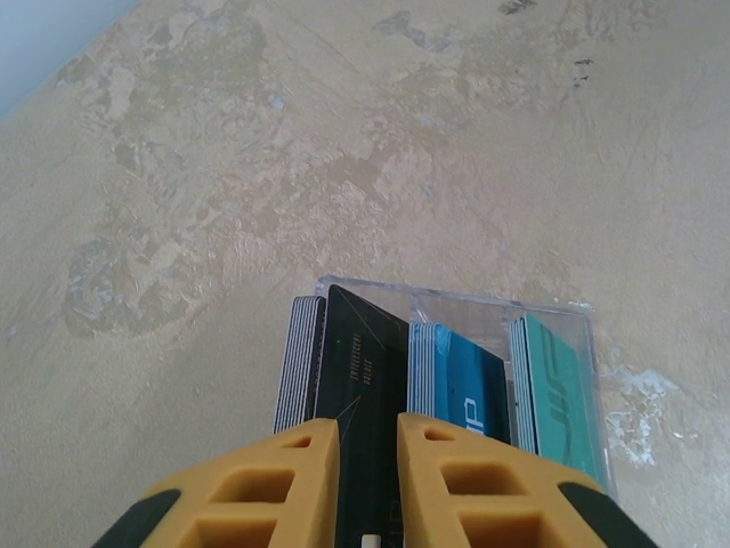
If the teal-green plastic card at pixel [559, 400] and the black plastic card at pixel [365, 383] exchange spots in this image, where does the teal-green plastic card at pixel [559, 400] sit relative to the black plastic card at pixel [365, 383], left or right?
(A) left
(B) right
(A) left
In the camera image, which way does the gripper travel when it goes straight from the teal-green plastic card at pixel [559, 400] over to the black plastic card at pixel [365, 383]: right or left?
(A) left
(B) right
(A) left
